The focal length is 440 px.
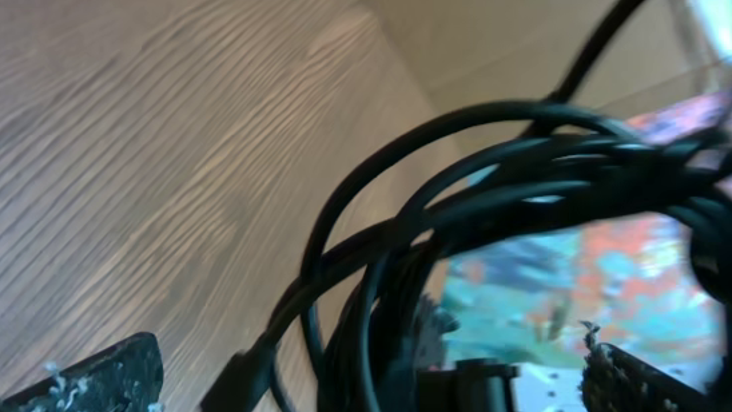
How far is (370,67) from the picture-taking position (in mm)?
749

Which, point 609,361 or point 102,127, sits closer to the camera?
point 609,361

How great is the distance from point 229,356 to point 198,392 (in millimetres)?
41

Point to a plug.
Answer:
(238, 391)

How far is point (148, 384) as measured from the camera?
91 mm

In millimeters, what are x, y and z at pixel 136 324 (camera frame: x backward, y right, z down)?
(-358, -187, 97)

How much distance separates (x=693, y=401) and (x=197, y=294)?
399 mm

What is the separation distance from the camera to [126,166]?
0.386 meters

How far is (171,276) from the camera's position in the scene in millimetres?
391

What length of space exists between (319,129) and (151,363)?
0.527 metres

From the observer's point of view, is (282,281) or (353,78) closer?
(282,281)

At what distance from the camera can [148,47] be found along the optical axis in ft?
1.423

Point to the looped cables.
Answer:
(510, 218)

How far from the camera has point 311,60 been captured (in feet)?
2.064

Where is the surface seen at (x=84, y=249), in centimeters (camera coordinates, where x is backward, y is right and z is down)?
(-34.4, -22.0, 3.4)

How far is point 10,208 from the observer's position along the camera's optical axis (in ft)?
1.034

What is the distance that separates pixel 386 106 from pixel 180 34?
37.0cm

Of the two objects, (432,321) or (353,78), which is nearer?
(432,321)

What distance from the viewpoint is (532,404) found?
1.407 ft
